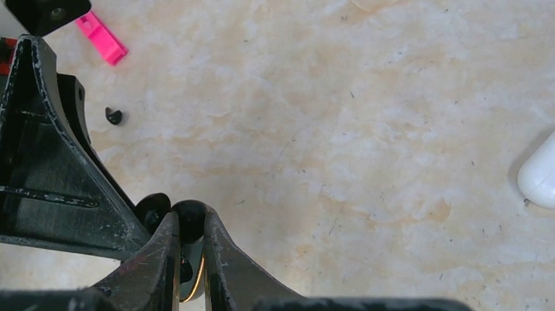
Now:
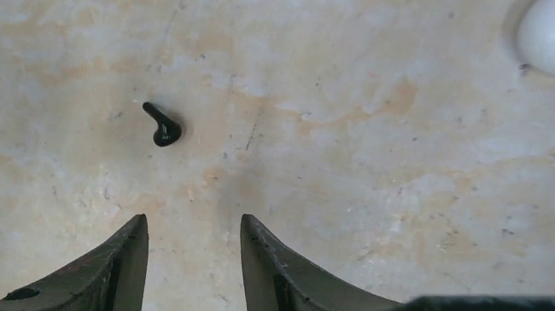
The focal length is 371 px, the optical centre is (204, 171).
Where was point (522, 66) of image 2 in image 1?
[524, 199]
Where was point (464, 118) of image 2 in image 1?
[486, 230]
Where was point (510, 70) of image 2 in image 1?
[516, 201]
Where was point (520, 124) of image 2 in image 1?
[528, 238]
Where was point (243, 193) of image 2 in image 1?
[324, 265]
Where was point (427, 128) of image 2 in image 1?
[459, 233]
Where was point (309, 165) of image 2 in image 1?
[373, 250]
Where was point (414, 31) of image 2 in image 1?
[448, 170]
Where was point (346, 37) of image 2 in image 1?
[401, 169]
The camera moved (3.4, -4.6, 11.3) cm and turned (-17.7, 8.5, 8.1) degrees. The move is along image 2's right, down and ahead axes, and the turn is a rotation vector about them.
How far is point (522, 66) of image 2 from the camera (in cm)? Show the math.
Match in image 1: (524, 199)
Lens distortion: too large to triangulate
Estimated depth ≈ 18.2 cm
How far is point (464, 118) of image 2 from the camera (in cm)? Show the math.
Match in image 1: (486, 230)
Lens distortion: small
With the camera's turn undone = (486, 230) rotated by (17.7, -8.5, -8.1) degrees = (408, 81)
Shift in x = 408 − 464 = -56 px
Pixels from centre = 408 − 204 = 204 px
Depth = (focal length × move right − pixels from centre × move ahead) ÷ shift = (371 × 3.4 − 204 × 11.3) ÷ (-56) = (1261.4 − 2305.2) ÷ (-56) = -1043.8 ÷ (-56) = 18.6 cm
